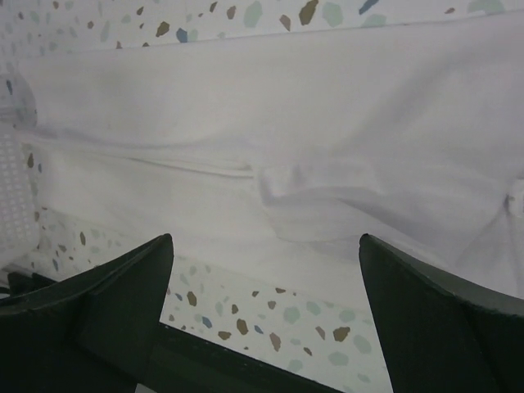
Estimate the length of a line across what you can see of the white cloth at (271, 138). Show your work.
True size ~ 22.2 cm
Edge pixels: (271, 36), (271, 282)
Size in pixels = 282 - 36 = 246 px
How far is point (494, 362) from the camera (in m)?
0.061
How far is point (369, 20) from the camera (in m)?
0.228
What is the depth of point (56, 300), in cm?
7.2
